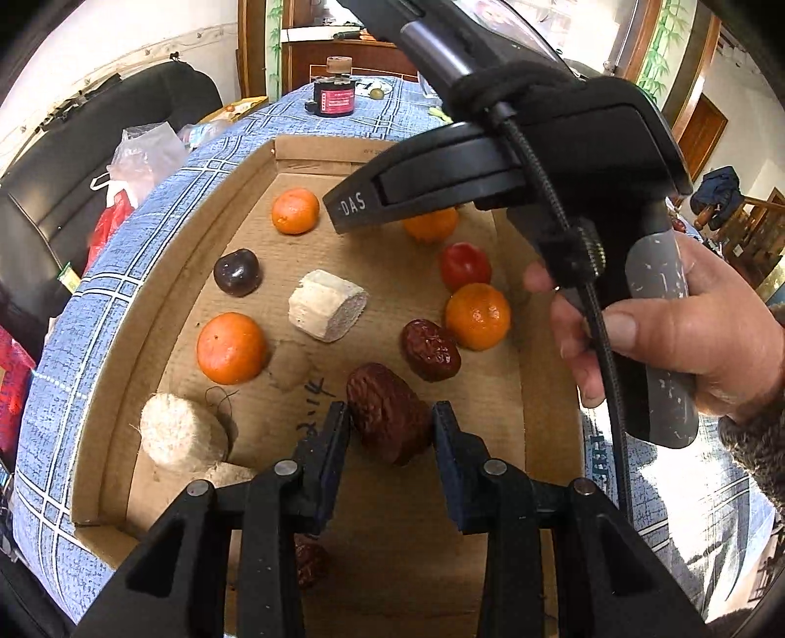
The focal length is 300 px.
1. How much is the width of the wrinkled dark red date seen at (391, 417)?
2.7 cm
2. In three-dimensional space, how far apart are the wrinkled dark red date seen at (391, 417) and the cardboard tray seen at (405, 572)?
7.0 cm
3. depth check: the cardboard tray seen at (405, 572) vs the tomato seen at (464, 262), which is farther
the tomato
